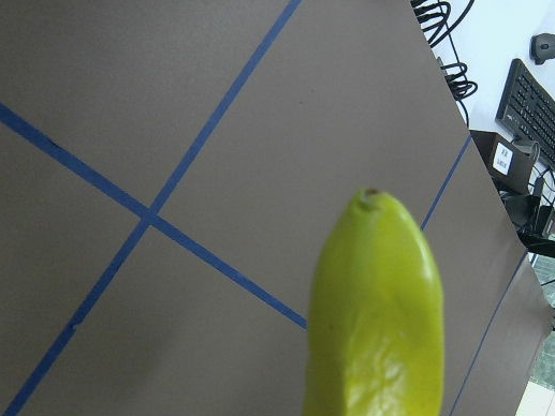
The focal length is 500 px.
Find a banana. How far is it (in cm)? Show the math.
Pixel: (375, 318)
Endpoints: (308, 319), (443, 329)
Size in pixels = sqrt((443 - 308)^2 + (329 - 319)^2) = 135 px
Physical size: about 3.6 cm
Depth = focal length * physical size / size in pixels = 500 * 3.6 / 135 = 13.3 cm
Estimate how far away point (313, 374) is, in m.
0.135
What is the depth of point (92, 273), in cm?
39.6
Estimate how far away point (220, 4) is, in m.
0.432
